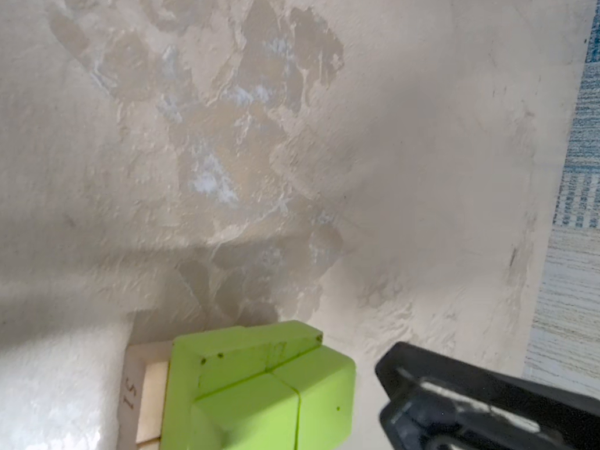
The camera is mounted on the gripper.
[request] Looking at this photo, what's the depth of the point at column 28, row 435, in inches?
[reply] Estimated at 4.0 inches.
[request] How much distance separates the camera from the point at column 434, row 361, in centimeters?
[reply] The point at column 434, row 361 sits about 15.0 centimeters away.
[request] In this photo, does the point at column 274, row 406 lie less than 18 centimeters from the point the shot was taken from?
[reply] yes
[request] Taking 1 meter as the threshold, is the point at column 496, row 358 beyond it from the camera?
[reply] no
